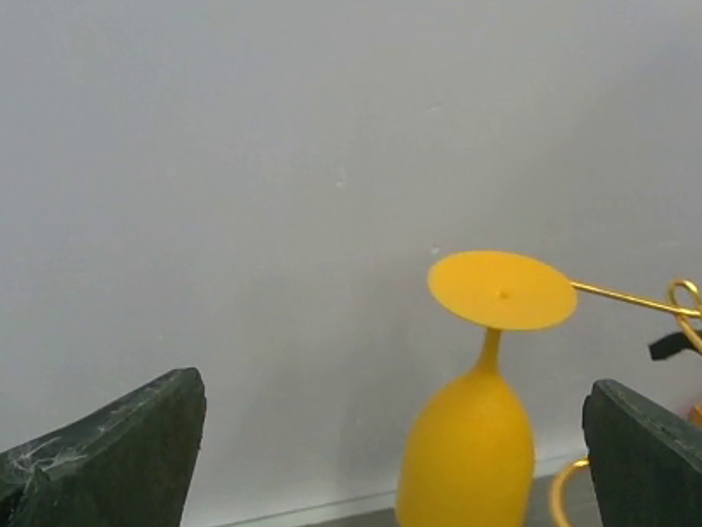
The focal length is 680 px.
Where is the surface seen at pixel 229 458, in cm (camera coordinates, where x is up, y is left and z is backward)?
(-15.4, 9.5, -53.4)

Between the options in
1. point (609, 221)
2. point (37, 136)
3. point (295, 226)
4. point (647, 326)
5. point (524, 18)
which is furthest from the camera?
point (647, 326)

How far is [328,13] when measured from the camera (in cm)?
38.1

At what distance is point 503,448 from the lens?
36.2cm

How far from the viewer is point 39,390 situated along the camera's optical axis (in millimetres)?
463

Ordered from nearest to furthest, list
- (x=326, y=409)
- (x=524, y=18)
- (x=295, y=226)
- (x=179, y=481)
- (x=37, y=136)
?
(x=179, y=481)
(x=37, y=136)
(x=524, y=18)
(x=295, y=226)
(x=326, y=409)

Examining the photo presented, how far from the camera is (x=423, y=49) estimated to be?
40.3cm

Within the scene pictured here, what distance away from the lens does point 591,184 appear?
478 mm

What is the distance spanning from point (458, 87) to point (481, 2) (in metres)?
0.049

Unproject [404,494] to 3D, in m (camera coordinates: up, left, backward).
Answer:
(-0.141, -0.033, -0.405)

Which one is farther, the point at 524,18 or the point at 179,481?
the point at 524,18

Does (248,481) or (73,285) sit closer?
(73,285)

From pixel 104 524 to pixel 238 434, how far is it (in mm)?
435

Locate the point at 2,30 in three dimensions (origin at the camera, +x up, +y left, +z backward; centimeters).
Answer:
(11.4, 17.0, -35.2)

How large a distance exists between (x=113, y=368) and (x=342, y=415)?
6.92 inches

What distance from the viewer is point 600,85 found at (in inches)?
17.30

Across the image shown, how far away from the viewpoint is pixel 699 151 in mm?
483

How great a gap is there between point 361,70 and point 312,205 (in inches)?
3.50

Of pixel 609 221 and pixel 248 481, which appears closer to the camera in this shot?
pixel 609 221

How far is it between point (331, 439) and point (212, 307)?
16.2cm

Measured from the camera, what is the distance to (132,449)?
112mm

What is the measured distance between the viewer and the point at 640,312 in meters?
0.556

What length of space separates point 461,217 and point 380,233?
58 millimetres
